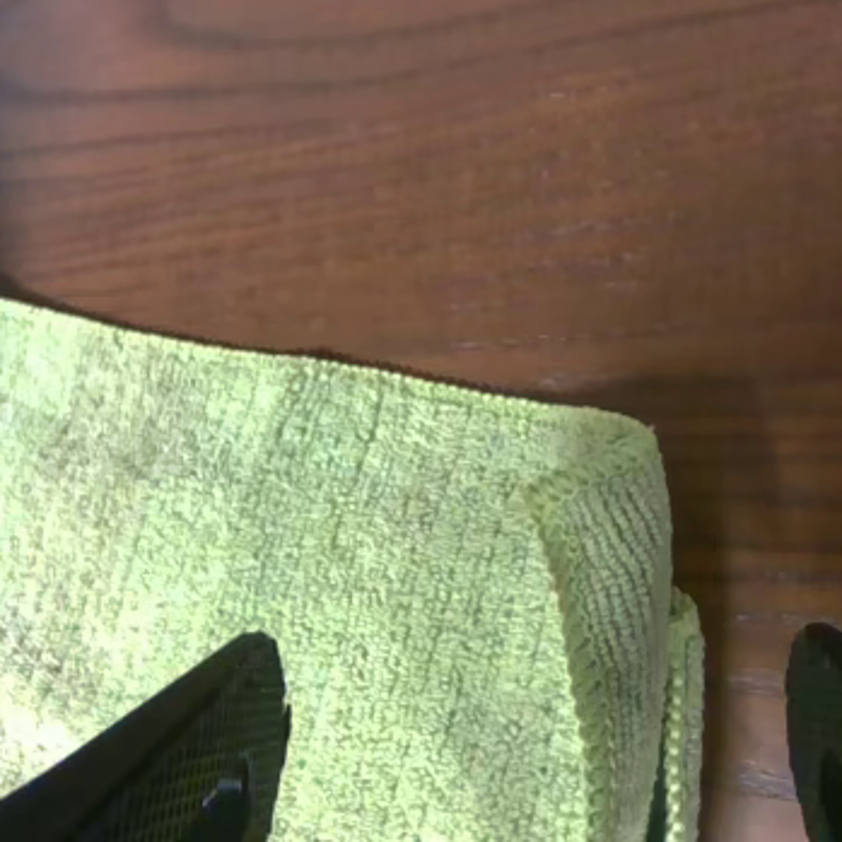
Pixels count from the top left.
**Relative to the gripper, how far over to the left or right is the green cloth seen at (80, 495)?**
11.7 cm left to line up with the green cloth seen at (80, 495).

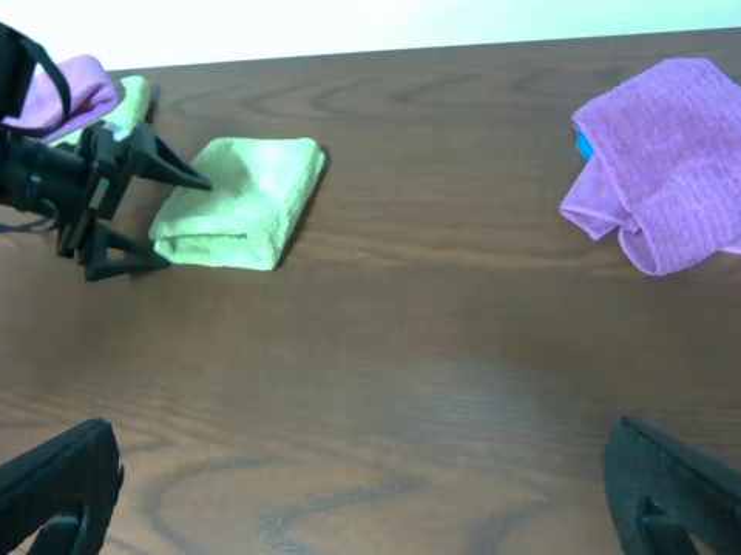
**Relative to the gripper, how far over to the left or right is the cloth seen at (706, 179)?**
27.1 cm right to line up with the cloth seen at (706, 179).

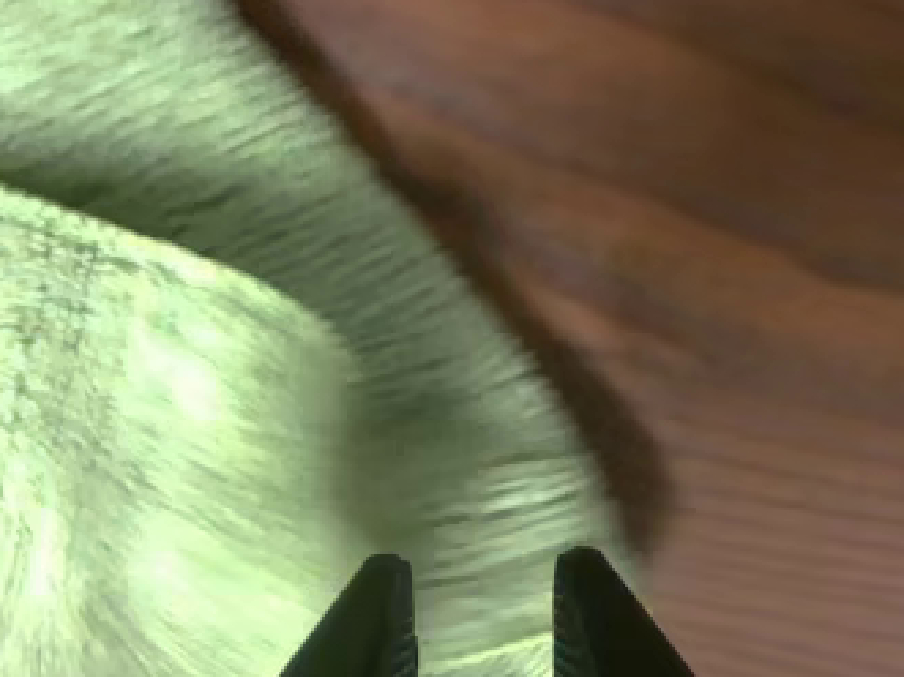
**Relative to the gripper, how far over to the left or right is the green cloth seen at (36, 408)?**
7.2 cm left to line up with the green cloth seen at (36, 408).

